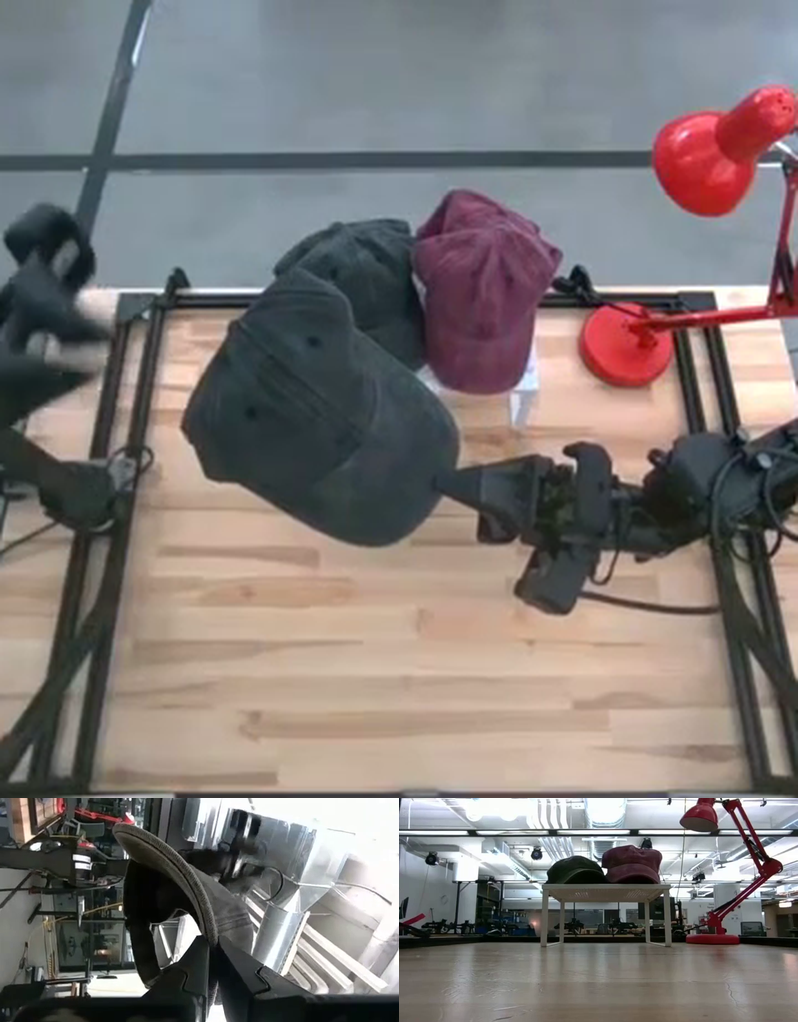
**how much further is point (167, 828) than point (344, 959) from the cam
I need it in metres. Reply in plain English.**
How much farther point (167, 828) is than point (344, 959) from the camera: 2.83 m.

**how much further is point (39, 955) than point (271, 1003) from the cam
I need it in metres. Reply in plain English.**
How much farther point (39, 955) is than point (271, 1003) from the camera: 4.14 m.

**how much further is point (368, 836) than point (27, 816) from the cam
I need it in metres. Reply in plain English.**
How much farther point (368, 836) is than point (27, 816) from the camera: 0.43 m.

